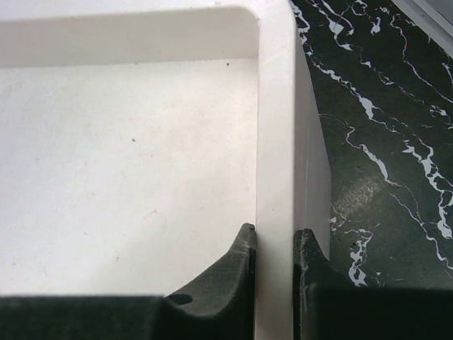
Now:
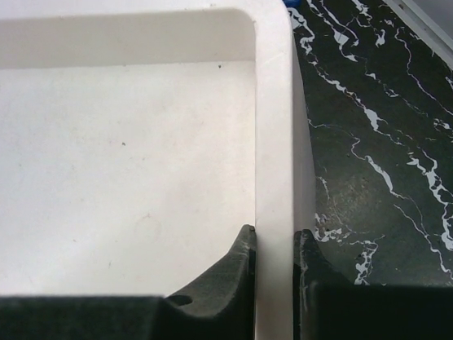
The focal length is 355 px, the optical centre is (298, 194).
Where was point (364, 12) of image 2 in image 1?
[359, 0]
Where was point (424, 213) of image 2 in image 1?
[419, 201]
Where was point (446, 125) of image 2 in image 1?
[443, 112]
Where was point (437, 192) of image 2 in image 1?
[433, 179]
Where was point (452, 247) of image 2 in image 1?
[448, 235]
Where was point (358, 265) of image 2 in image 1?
[352, 253]
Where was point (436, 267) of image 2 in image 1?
[432, 255]
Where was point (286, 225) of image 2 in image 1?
moved
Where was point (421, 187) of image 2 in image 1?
[417, 175]
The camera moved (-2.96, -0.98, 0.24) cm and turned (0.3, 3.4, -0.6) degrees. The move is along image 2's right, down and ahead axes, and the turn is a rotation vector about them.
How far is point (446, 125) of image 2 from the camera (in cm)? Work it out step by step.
In image 1: (443, 112)
Lens distortion: small
With the camera's turn undone = (443, 112) rotated by (-0.3, -3.4, 0.6) degrees = (420, 117)
Shift in x = 420 − 446 = -26 px
Pixels from centre = 420 − 298 = 122 px
Depth = (focal length × move right − pixels from centre × move ahead) / shift = (355 × (-2.96) − 122 × 0.24) / (-26) = (-1050.8 − 29.28) / (-26) = -1080.08 / (-26) = 41.5 cm
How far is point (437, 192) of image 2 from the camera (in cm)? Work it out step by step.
In image 1: (433, 179)
Lens distortion: small
With the camera's turn undone = (433, 179) rotated by (-0.3, -3.4, 0.6) degrees = (410, 182)
Shift in x = 410 − 437 = -27 px
Pixels from centre = 410 − 298 = 112 px
Depth = (focal length × move right − pixels from centre × move ahead) / shift = (355 × (-2.96) − 112 × 0.24) / (-27) = (-1050.8 − 26.88) / (-27) = -1077.68 / (-27) = 39.9 cm
